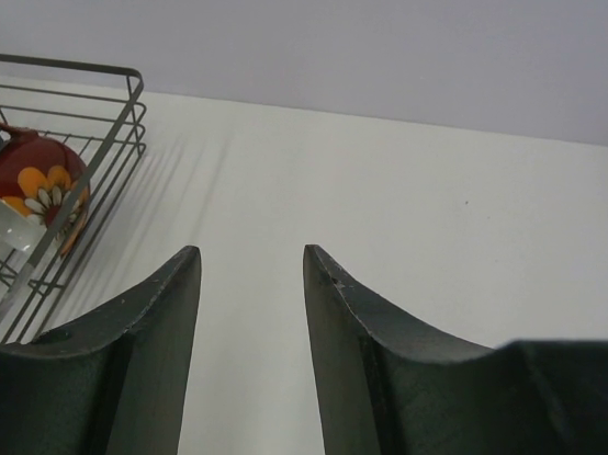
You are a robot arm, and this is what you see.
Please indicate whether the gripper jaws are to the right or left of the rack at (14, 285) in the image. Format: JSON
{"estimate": "right"}

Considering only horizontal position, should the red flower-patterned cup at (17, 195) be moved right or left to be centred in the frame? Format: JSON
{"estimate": "right"}

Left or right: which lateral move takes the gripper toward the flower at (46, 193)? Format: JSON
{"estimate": "left"}

